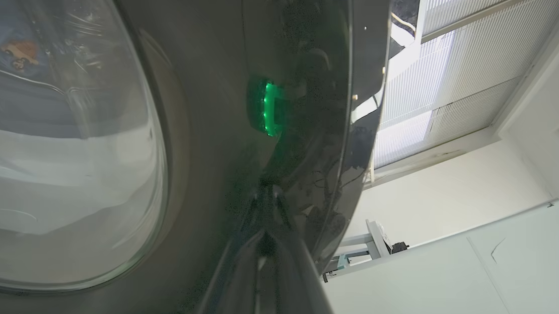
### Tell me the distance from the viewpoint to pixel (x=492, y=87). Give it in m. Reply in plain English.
Looking through the camera, pixel (x=492, y=87) is about 1.70m away.

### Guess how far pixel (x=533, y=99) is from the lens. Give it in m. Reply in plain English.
The camera depth at pixel (x=533, y=99) is 1.68m.

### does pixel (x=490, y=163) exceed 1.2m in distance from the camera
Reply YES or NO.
YES.

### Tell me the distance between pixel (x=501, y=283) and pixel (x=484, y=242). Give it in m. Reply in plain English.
Pixel (x=501, y=283) and pixel (x=484, y=242) are 0.17m apart.

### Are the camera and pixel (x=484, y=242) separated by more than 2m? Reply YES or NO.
NO.

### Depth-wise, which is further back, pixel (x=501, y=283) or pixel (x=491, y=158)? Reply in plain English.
From the camera's viewpoint, the farther of pixel (x=501, y=283) and pixel (x=491, y=158) is pixel (x=491, y=158).

